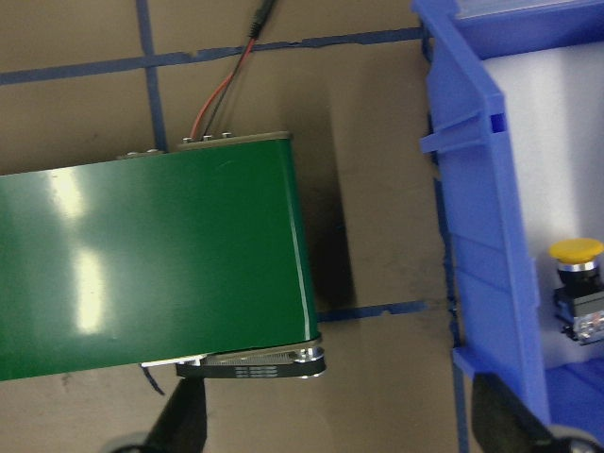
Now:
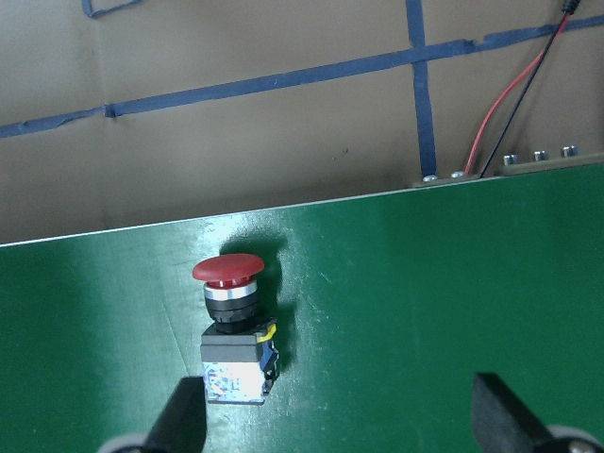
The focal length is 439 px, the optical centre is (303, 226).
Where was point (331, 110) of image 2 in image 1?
[82, 101]
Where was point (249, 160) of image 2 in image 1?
[12, 141]
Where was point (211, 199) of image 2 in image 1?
out of view
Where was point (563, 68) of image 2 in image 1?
[253, 78]
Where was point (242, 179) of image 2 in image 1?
[6, 157]
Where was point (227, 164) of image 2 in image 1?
out of view
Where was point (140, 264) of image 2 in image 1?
out of view
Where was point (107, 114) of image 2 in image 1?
out of view
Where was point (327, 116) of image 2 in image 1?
[78, 106]
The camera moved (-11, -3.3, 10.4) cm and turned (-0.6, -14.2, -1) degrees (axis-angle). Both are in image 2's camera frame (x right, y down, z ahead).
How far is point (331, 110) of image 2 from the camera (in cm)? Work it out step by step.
Match in image 1: (82, 101)
Lens distortion: small
With the camera's turn undone = (82, 101) rotated by (0.6, 14.2, 1) degrees = (207, 104)
Parallax in x = 207 − 331 = -124 px
Pixels from centre = 207 − 303 = -96 px
Depth = (focal length × move right − pixels from centre × move ahead) / parallax = (439 × (-11) − (-96) × 10.4) / (-124) = (-4829 − (-998.4)) / (-124) = -3830.6 / (-124) = 30.9 cm
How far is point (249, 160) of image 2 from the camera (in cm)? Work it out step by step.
Match in image 1: (12, 141)
Lens distortion: small
With the camera's turn undone = (12, 141) rotated by (0.6, 14.2, 1) degrees = (150, 143)
Parallax in x = 150 − 249 = -99 px
Pixels from centre = 150 − 303 = -153 px
Depth = (focal length × move right − pixels from centre × move ahead) / parallax = (439 × (-11) − (-153) × 10.4) / (-99) = (-4829 − (-1591.2)) / (-99) = -3237.8 / (-99) = 32.7 cm
